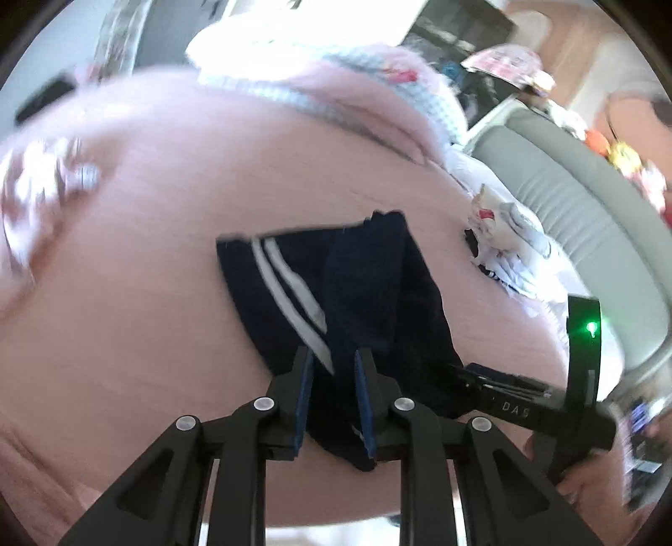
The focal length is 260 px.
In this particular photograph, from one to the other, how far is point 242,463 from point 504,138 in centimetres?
176.7

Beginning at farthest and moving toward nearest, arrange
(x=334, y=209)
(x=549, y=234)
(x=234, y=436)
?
(x=549, y=234)
(x=334, y=209)
(x=234, y=436)

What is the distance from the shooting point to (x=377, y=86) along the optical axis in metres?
0.58

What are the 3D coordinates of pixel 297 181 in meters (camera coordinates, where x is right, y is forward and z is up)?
(-0.055, 0.374, 0.160)

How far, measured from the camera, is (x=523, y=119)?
1.01 m

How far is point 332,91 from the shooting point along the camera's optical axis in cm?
59.0

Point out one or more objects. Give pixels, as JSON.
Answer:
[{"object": "pink bed cover", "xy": [147, 273]}, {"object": "grey headboard", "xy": [579, 201]}]

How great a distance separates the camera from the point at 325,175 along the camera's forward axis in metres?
0.42

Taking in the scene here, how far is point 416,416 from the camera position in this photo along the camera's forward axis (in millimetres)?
72

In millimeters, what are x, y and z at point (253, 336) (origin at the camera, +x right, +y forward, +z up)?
(-61, 189, -39)

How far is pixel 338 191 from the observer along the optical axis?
402mm

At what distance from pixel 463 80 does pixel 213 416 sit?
236.4cm

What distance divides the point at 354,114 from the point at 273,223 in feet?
1.91

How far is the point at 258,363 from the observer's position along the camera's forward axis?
18.1 cm

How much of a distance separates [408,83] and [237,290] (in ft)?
2.56

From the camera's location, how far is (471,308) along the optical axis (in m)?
0.35

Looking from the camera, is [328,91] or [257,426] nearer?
[257,426]

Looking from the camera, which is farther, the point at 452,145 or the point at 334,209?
the point at 452,145
